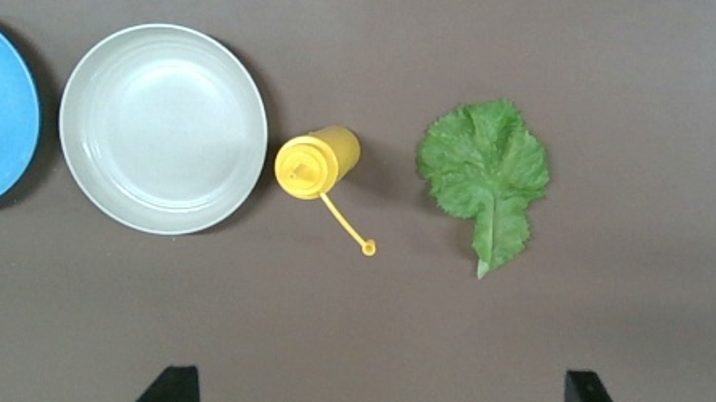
[request] Horizontally speaking, is the lettuce leaf between the yellow squeeze bottle at pixel (312, 163) and the right edge of the image?
Options: no | yes
[reply] yes
[request] If this photo were rotated a quarter turn anticlockwise, which part would the lettuce leaf end up in, bottom or top?
Options: bottom | top
[reply] top
